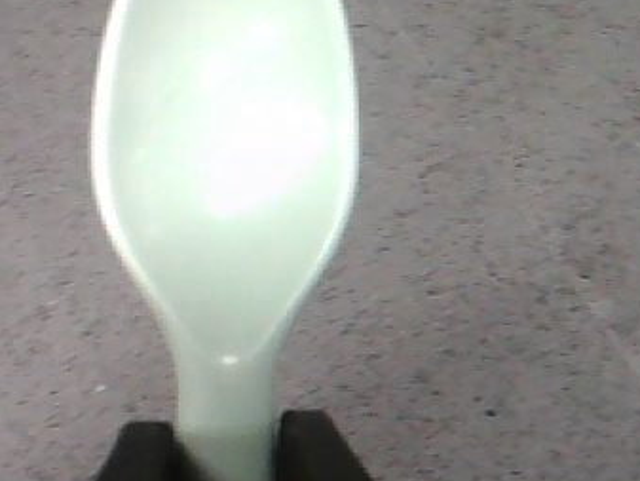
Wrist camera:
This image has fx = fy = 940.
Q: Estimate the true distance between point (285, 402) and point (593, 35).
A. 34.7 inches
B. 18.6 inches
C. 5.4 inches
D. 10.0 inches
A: D
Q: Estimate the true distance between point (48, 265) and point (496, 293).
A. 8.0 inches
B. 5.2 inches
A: A
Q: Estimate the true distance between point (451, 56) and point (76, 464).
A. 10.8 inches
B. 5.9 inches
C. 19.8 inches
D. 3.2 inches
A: A
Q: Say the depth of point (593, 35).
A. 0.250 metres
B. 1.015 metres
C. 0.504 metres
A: C
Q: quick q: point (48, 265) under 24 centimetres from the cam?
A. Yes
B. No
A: B
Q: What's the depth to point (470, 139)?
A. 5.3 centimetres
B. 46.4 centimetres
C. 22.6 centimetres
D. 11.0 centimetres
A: B
